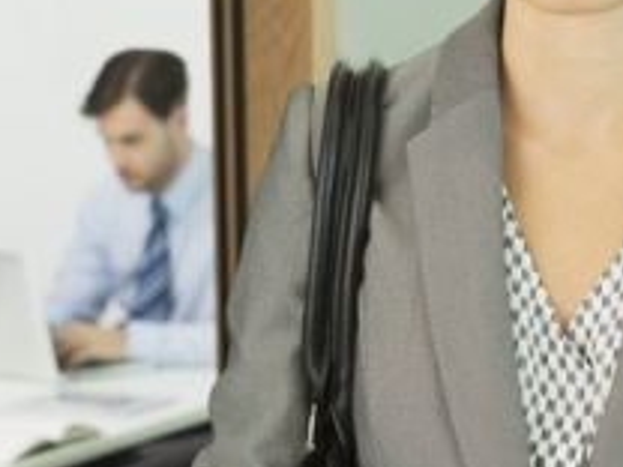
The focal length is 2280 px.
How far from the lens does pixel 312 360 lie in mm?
1783

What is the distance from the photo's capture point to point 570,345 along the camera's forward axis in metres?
1.80

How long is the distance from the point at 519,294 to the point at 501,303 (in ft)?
0.18

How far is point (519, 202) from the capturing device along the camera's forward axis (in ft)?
6.01

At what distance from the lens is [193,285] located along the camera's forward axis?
204 inches

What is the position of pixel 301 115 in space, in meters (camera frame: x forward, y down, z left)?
(1.82, -0.09, 0.01)

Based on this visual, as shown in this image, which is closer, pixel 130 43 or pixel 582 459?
pixel 582 459

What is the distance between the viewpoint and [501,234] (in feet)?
5.82

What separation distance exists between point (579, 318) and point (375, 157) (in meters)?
0.21

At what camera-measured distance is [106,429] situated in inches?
168

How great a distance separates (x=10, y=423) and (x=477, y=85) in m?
2.60

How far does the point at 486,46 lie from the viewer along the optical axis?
1830 millimetres

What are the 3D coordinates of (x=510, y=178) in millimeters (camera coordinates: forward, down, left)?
(1835, -45, -160)

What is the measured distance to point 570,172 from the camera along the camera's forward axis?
1.82m

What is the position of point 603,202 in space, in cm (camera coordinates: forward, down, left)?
(181, -2, -23)

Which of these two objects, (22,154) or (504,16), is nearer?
(504,16)

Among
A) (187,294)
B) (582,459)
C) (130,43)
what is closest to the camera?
(582,459)

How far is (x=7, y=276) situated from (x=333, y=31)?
1944 millimetres

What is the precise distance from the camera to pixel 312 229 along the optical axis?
70.6 inches

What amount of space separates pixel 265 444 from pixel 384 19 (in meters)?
1.18

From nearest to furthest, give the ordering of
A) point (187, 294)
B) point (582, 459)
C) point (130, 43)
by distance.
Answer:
1. point (582, 459)
2. point (187, 294)
3. point (130, 43)

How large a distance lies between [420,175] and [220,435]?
0.86ft

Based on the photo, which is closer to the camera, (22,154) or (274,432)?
(274,432)
